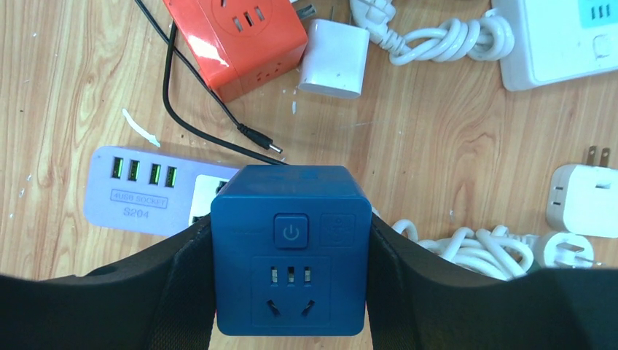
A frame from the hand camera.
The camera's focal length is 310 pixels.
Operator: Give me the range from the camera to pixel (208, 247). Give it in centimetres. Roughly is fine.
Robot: 11cm.
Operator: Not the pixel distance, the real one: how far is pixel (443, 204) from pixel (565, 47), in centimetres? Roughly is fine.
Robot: 14cm.
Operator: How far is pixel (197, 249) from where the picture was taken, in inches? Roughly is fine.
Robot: 4in.
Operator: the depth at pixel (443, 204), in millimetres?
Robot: 250mm.
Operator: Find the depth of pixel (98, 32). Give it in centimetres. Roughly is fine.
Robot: 21cm.
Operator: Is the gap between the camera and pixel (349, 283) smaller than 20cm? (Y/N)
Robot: Y.
